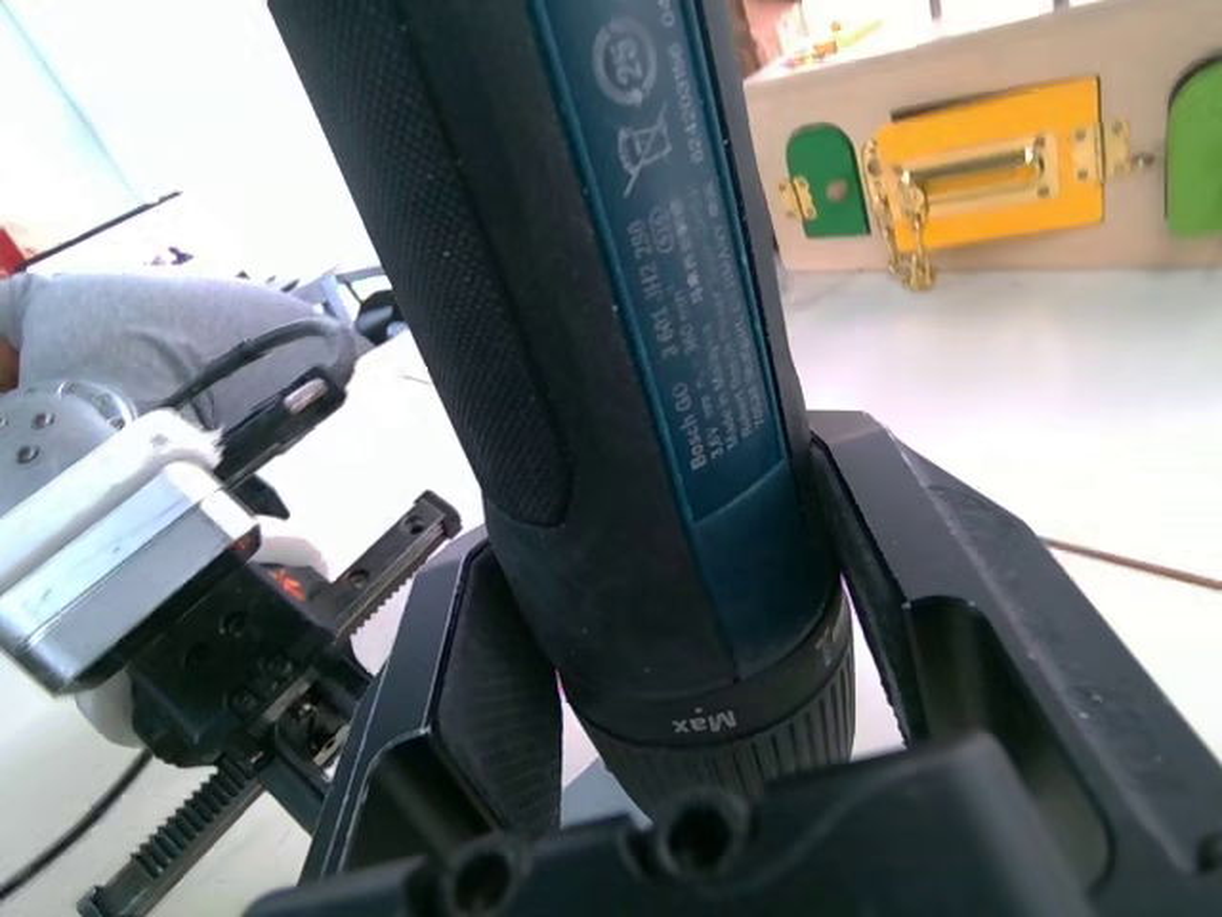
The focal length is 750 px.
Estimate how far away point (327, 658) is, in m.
0.15
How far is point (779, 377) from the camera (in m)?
0.07
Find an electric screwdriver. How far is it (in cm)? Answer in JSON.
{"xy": [545, 157], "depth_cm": 5.3}
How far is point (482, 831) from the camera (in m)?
0.07
